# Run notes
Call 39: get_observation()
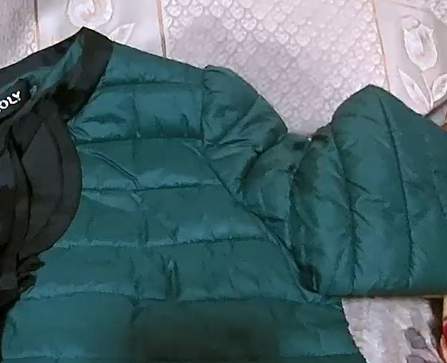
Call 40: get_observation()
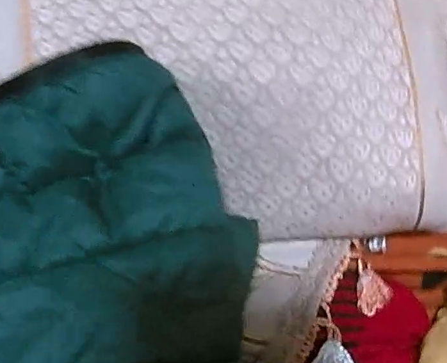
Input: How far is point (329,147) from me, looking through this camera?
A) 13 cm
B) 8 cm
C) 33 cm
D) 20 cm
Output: D
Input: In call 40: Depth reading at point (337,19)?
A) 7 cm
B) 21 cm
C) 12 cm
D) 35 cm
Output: B
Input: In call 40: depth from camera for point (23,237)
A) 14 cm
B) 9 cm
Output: A
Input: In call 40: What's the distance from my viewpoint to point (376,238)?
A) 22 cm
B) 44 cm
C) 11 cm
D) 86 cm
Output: A
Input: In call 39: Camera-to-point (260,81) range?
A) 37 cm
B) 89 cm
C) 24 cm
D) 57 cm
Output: A
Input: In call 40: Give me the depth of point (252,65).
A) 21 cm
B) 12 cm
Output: A
